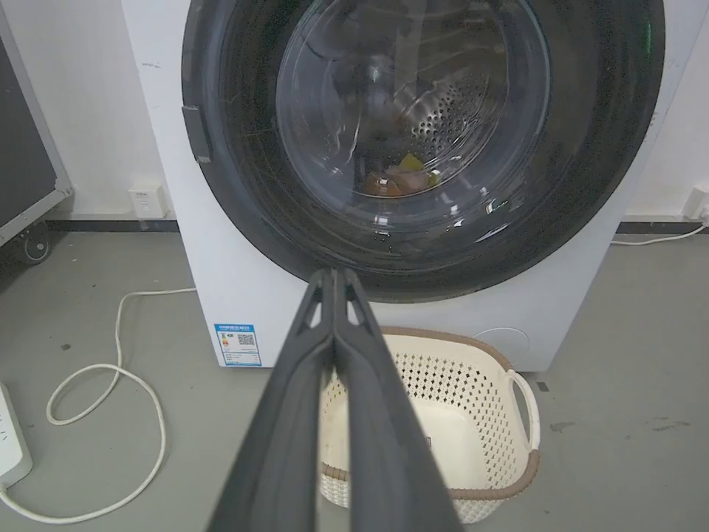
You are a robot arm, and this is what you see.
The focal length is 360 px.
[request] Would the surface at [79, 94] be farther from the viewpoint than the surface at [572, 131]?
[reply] Yes.
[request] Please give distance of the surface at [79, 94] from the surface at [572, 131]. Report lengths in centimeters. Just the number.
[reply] 114.1
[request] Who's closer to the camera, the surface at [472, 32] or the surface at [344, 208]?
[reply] surface at [472, 32]
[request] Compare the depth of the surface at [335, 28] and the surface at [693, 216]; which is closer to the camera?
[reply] surface at [335, 28]
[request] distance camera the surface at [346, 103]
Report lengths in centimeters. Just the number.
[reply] 43.3
